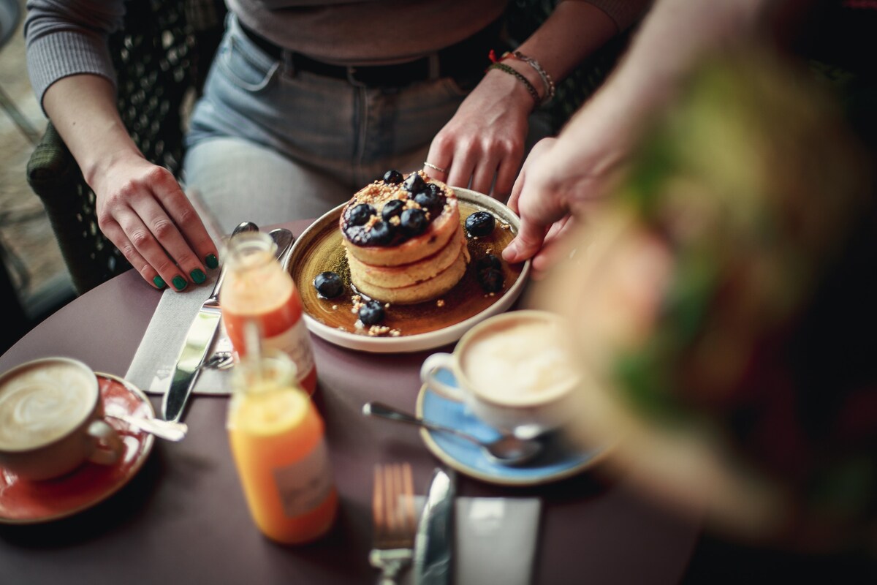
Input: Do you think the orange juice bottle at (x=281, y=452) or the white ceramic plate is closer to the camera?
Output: orange juice bottle
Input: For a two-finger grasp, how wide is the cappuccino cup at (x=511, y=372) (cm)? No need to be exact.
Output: 9
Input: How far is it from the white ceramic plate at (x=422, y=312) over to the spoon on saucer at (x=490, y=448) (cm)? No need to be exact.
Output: 21
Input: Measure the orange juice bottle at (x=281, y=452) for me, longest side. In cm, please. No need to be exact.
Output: 13
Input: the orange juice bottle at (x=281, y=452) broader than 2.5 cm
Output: Yes.
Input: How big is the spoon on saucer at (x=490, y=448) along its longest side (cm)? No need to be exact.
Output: 13
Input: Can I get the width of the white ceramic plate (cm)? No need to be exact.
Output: 21
